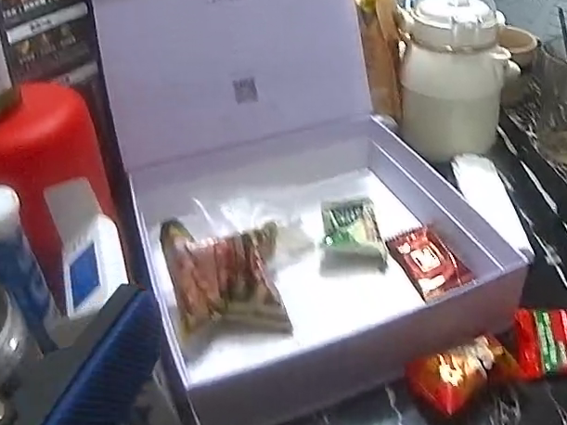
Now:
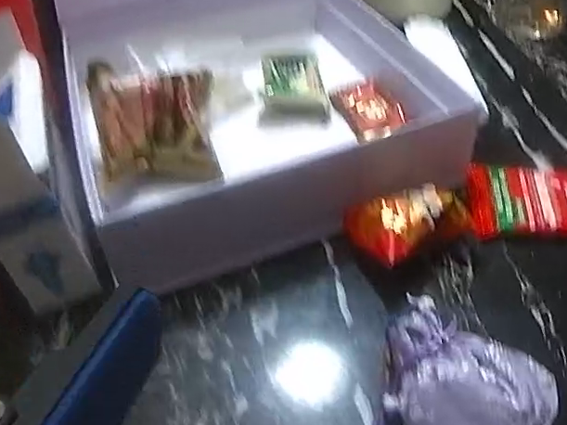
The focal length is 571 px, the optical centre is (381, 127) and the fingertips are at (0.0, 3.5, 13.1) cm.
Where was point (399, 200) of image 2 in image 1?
[455, 356]
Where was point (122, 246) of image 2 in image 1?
[206, 400]
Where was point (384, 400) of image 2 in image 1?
out of view
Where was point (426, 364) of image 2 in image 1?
out of view
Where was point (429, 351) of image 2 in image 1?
out of view
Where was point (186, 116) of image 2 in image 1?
[256, 274]
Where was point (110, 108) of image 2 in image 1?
[186, 268]
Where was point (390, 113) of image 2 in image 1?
[443, 262]
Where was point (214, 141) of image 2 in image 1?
[282, 293]
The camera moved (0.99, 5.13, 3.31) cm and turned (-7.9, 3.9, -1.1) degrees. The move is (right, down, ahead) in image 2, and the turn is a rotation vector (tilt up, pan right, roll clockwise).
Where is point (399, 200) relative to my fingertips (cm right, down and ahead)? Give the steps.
Same point in image 1: (455, 356)
Lens distortion: too large to triangulate
Depth ≈ 29.6 cm
Right of the camera = (x - centre x) * depth / focal length = (399 - 381) * 29.6 / 571 = 0.9 cm
Down from the camera = (y - centre y) * depth / focal length = (200 - 127) * 29.6 / 571 = 3.8 cm
From the fingertips = (right, down, depth) - fingertips = (0.9, 3.8, 29.6) - (0.0, 3.5, 13.1) = (0.9, 0.3, 16.5) cm
Between the fingers? no
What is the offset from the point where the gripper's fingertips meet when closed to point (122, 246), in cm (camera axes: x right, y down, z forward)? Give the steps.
Same point in image 1: (206, 400)
Lens distortion: too large to triangulate
Depth ≈ 24.6 cm
Right of the camera ≈ -12.3 cm
Down from the camera ≈ 5.6 cm
From the fingertips = (right, down, depth) - fingertips = (-12.3, 5.6, 24.6) - (0.0, 3.5, 13.1) = (-12.3, 2.1, 11.5) cm
Between the fingers? no
